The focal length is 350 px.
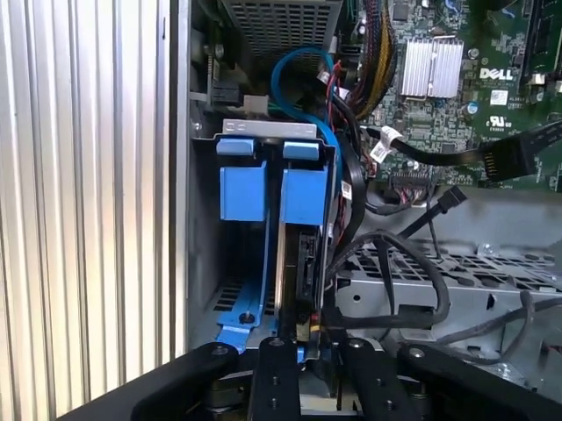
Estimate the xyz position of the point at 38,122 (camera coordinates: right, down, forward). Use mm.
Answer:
(-230, -87, 324)

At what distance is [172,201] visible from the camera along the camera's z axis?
157 mm

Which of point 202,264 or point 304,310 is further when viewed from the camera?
point 202,264

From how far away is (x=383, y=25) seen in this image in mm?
205

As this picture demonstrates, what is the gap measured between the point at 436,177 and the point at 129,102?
0.282 m

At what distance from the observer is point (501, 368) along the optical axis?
0.695ft

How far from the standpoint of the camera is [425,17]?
0.271m

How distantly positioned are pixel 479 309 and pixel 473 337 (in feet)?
0.065

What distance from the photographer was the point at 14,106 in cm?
32.1

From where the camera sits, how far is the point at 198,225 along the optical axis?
19.2 cm

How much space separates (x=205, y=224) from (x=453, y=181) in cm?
21.4

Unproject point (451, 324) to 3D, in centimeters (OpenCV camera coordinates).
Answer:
(11.5, 7.4, 23.3)

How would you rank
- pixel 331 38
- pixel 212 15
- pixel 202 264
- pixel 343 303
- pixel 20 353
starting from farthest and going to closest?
pixel 20 353
pixel 343 303
pixel 202 264
pixel 331 38
pixel 212 15

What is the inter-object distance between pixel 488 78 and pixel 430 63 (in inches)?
2.03

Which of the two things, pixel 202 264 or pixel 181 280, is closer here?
pixel 181 280

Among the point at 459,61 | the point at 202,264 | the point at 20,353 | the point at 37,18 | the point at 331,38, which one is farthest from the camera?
the point at 20,353

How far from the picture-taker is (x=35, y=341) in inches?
14.18

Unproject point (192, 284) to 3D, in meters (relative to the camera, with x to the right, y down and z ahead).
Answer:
(-0.049, 0.039, 0.192)

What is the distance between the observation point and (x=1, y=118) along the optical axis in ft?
1.063

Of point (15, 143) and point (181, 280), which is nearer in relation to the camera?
point (181, 280)

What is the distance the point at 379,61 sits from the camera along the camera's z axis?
212mm

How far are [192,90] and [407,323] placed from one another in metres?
0.195

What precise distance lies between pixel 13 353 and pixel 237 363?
1.270 feet
